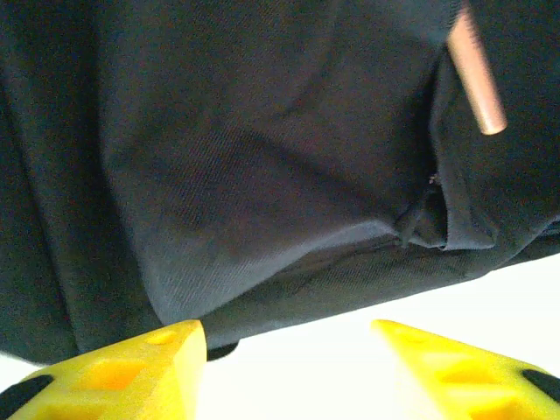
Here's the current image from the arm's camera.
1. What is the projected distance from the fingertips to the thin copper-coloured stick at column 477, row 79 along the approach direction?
0.106 m
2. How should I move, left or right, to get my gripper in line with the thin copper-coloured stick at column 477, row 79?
Right
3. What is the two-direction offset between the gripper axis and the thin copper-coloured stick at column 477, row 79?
0.092 m right / 0.058 m up
